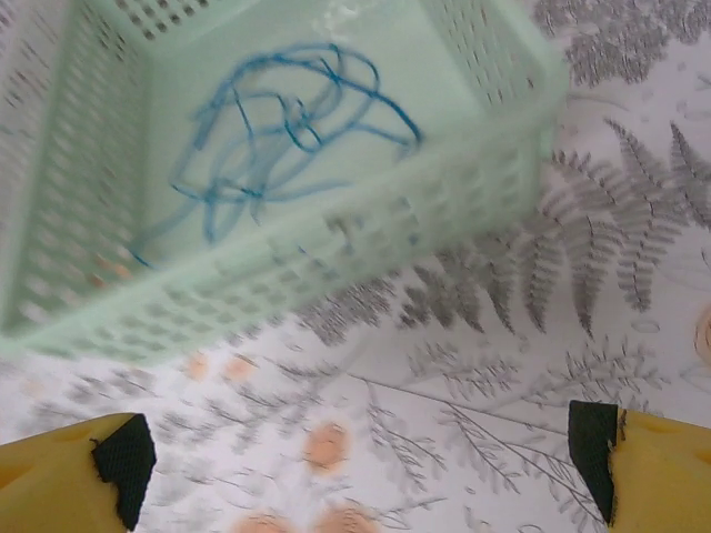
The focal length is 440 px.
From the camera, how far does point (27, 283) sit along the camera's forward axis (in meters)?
0.208

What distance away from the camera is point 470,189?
0.544 feet

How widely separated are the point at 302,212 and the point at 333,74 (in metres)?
0.189

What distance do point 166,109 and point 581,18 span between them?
1.026ft

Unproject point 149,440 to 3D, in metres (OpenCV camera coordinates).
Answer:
(-0.046, 0.038, 0.094)

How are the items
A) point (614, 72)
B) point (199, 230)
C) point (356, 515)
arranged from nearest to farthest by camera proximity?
point (356, 515), point (614, 72), point (199, 230)

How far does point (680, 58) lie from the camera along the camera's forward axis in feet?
0.701

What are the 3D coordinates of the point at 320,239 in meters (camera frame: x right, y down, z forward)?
(-0.015, -0.010, 0.167)

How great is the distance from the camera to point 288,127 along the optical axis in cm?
29.5

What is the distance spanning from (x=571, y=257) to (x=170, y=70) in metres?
0.371

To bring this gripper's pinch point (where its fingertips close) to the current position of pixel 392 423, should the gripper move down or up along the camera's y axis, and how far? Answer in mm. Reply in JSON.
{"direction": "down", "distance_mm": 34}

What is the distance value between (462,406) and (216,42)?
365mm

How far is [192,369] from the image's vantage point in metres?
0.244

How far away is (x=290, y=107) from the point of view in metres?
0.305

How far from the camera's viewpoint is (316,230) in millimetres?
158

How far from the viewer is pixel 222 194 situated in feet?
0.961

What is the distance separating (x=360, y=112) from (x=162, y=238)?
15.8 cm

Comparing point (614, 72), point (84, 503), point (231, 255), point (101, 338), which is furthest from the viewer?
point (614, 72)

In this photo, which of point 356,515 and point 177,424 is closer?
point 356,515

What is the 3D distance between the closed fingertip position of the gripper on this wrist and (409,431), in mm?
102

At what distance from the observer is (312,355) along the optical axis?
0.720ft

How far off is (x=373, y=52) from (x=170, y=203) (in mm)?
178

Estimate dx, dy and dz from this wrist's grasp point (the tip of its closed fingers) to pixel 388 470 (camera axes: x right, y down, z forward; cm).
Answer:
(1.1, 5.1, 9.0)

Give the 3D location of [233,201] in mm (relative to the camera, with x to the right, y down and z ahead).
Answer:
(-82, -43, 286)

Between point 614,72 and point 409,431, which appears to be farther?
point 614,72

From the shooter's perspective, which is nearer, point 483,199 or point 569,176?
point 483,199

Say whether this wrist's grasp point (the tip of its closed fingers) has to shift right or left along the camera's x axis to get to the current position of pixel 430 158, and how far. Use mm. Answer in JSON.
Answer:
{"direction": "right", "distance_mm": 22}
